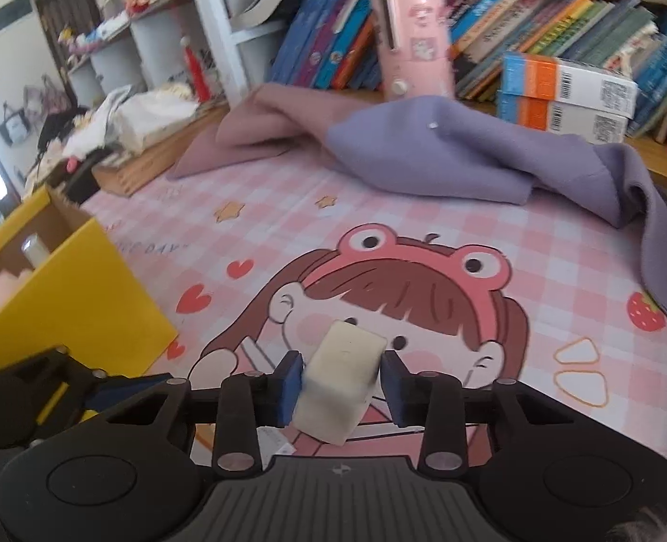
Give me the range from the camera to the surface at (435, 412).
Answer:
about 7.4 cm
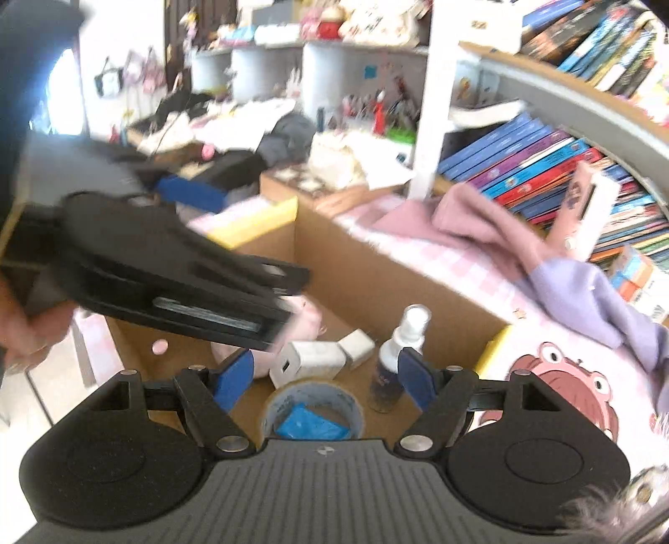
Give me the range from the camera to the surface at (347, 261).
Answer:
about 28.9 cm
